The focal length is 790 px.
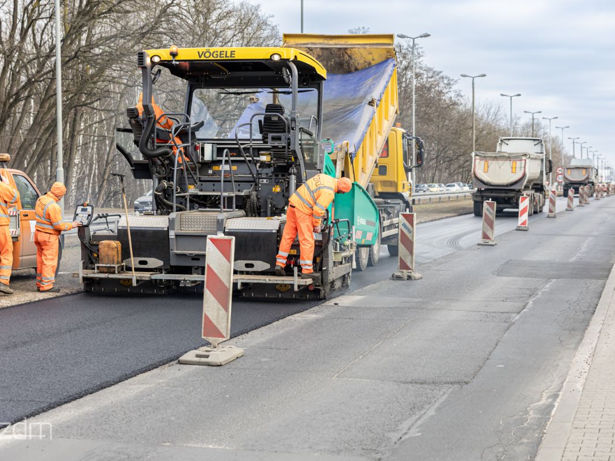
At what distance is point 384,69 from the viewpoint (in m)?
14.7

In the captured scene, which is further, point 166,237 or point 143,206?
point 143,206

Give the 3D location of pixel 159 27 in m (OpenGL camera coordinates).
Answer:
(-4.93, 6.74, -26.45)

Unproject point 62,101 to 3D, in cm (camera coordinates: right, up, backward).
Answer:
(-838, 440, -2719)

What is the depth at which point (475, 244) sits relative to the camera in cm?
1891

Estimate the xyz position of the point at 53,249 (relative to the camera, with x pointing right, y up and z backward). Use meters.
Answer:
(-3.45, -0.26, -10.83)

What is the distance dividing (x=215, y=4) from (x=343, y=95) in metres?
19.7

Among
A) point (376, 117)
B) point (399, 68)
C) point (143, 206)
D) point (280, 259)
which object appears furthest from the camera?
point (399, 68)

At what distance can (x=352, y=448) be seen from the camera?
15.5 feet

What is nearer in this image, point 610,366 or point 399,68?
point 610,366

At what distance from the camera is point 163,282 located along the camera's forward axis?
10.3 m

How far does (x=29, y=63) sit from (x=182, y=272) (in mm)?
18178

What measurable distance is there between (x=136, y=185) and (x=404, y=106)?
61.3 feet

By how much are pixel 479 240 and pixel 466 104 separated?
5400 cm

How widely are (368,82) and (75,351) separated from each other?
28.7ft

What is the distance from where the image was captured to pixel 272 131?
10400mm

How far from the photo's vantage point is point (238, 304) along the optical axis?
32.5 feet

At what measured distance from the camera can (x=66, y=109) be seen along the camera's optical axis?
27.9m

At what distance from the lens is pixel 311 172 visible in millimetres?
10406

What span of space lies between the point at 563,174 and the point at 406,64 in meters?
16.7

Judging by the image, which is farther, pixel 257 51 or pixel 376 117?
pixel 376 117

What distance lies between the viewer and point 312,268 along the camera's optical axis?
9.84 meters

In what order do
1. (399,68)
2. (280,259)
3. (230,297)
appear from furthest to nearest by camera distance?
(399,68) → (280,259) → (230,297)
